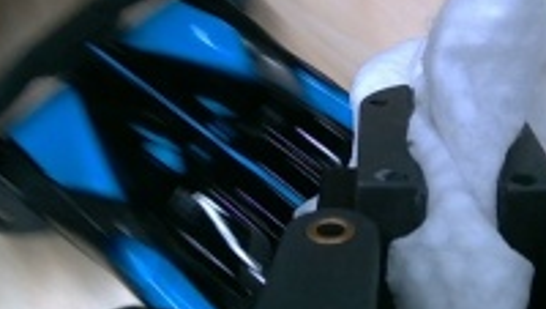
Query: hey which is further back, the white wipe at column 503, row 53 or the surface at column 20, row 252
Result: the surface at column 20, row 252
Query: hey which is further back, the surface at column 208, row 135 or the surface at column 533, row 151
Result: the surface at column 208, row 135
Query: hey which is further back, the surface at column 25, row 187 or the surface at column 481, row 61
Result: the surface at column 25, row 187
Query: hey which is further back, the surface at column 498, row 266 or the surface at column 435, row 1
Result: the surface at column 435, row 1
Query: The white wipe at column 503, row 53 and the surface at column 25, row 187: distance?
Result: Somewhere around 10.1 cm.
Query: The surface at column 435, row 1 is how far from the surface at column 533, row 151?
Result: ~10.7 cm
